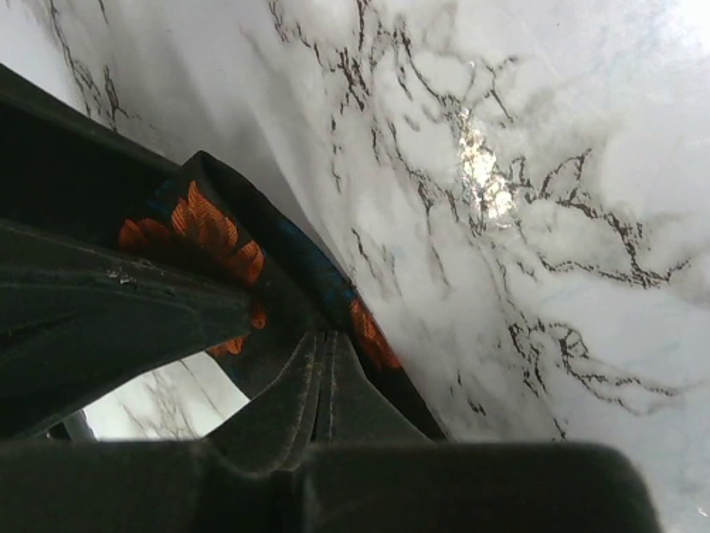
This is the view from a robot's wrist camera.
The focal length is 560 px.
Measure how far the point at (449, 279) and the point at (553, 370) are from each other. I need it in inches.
approximately 1.2 inches

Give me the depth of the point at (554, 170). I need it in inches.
approximately 4.6 inches

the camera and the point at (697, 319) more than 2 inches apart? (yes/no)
yes

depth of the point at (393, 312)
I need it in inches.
approximately 5.7 inches

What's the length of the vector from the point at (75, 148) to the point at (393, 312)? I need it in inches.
approximately 3.4 inches

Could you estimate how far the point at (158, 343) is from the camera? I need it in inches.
approximately 4.9 inches

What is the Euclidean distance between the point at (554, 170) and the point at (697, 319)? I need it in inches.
approximately 1.6 inches

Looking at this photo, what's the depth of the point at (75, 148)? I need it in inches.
approximately 5.1 inches

